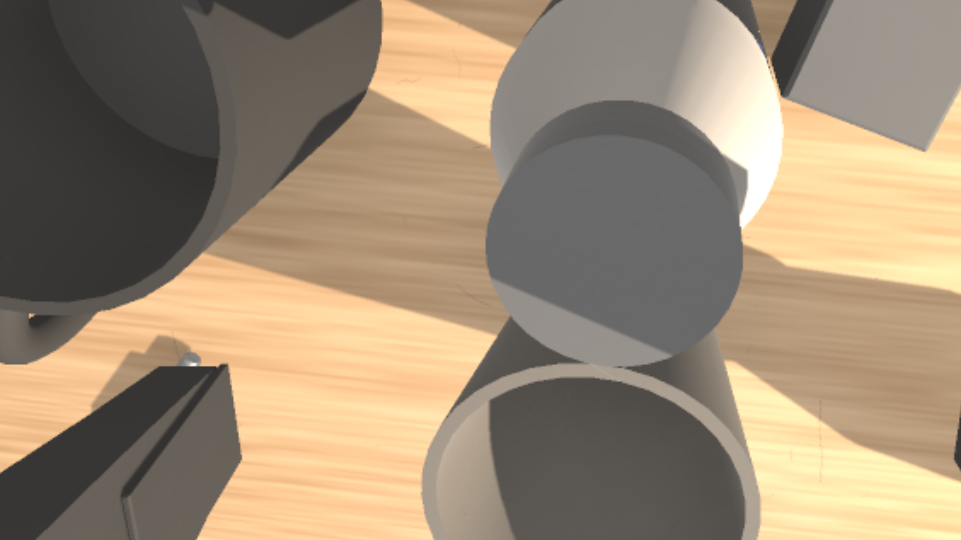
Operator: to point at the mug at (135, 60) how must the gripper move in left right and up down
Robot: Left by 12.2 cm, up by 1.5 cm
Operator: Depth to the cup at (593, 486), please.
Robot: 22.4 cm
Operator: Which horizontal and vertical shift centers the end effector on the bottle at (624, 169)?
Robot: Right by 0.3 cm, up by 3.2 cm
Operator: you're the gripper. is the block at (881, 40) less than 20 cm from your fingertips?
Robot: Yes
Operator: Q: lateral offset of the spot at pixel (799, 399) from the end effector's fingertips.
Robot: Right by 5.8 cm
Operator: To center the cup at (593, 486) on the gripper's axis, what sideways and vertical motion is required?
Robot: Left by 0.1 cm, down by 8.0 cm
Operator: So how far away from us is the mug at (135, 60) in this picture?
Robot: 24.1 cm
